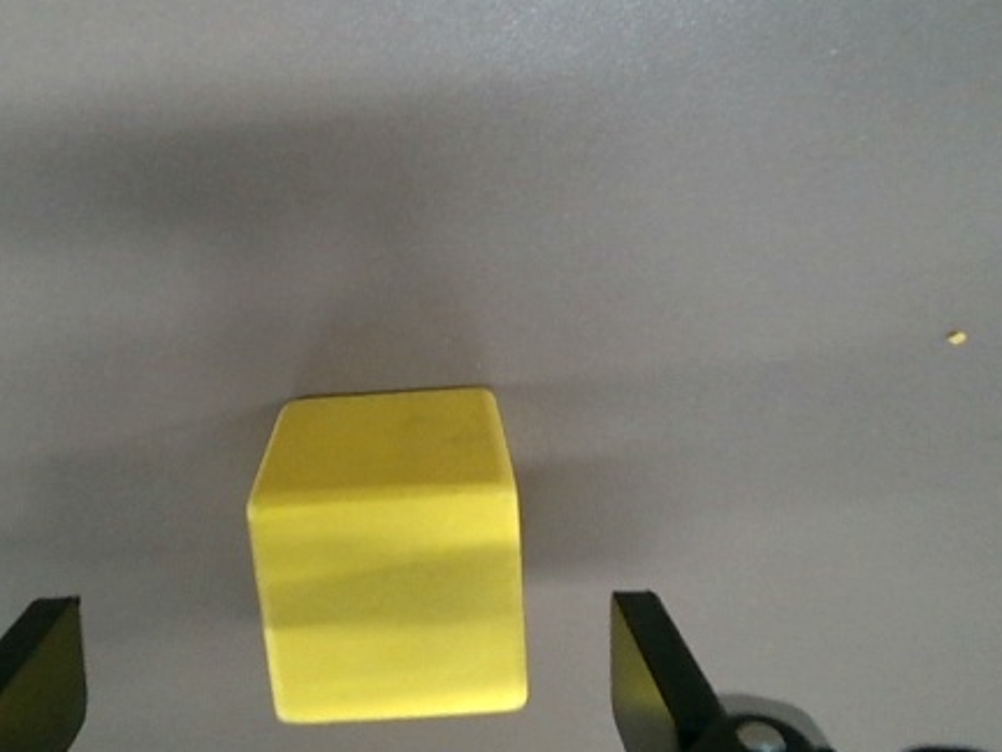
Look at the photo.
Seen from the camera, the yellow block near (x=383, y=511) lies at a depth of 167 millimetres.
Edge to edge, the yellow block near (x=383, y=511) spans 49 millimetres.
